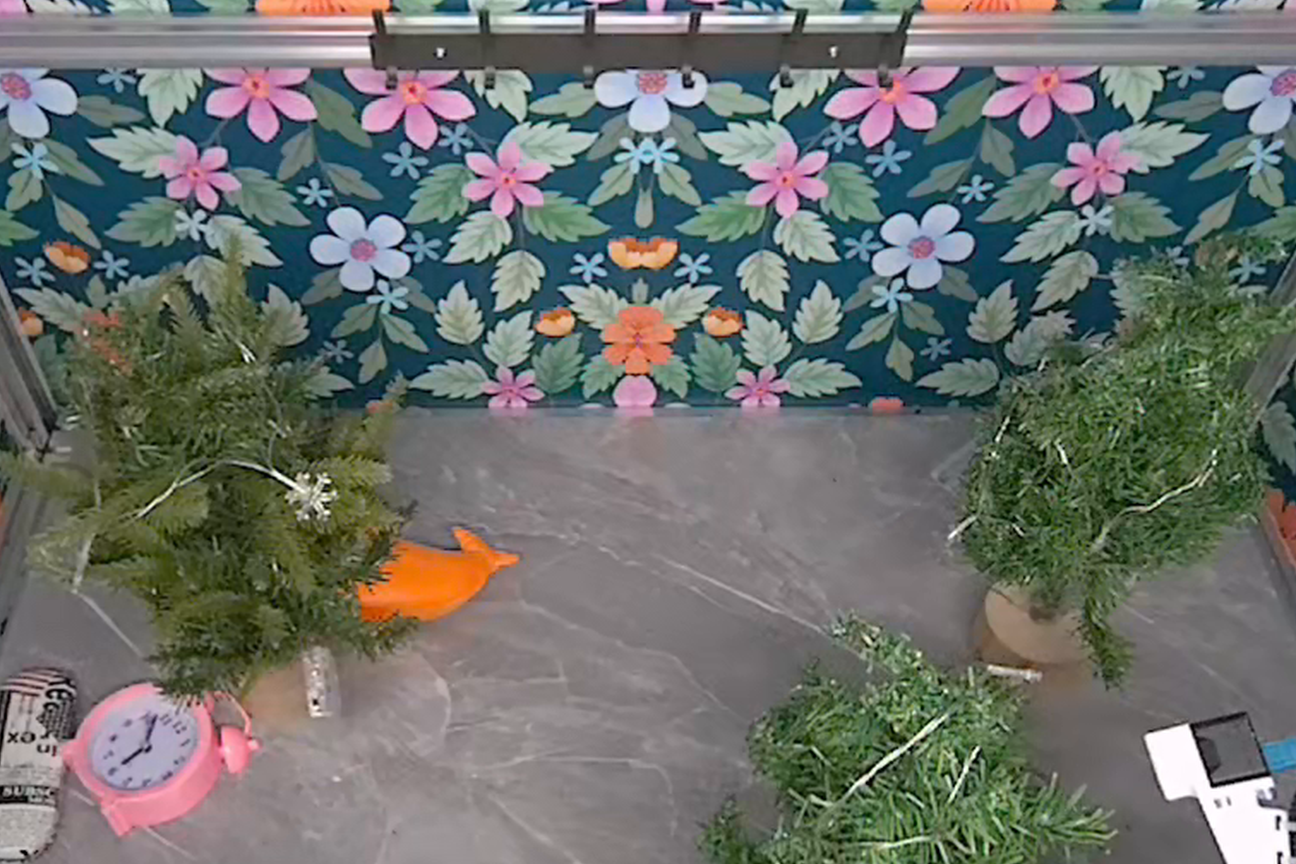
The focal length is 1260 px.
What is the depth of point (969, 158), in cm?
105.7
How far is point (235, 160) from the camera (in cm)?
104.4
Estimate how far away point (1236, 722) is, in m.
0.568
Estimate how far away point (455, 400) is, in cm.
125.2
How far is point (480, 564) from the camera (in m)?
1.097
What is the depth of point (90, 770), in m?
0.957
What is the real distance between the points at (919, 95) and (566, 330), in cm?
37.6
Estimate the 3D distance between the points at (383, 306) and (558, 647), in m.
0.365
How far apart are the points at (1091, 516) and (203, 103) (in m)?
0.741
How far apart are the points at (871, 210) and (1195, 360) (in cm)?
39.6
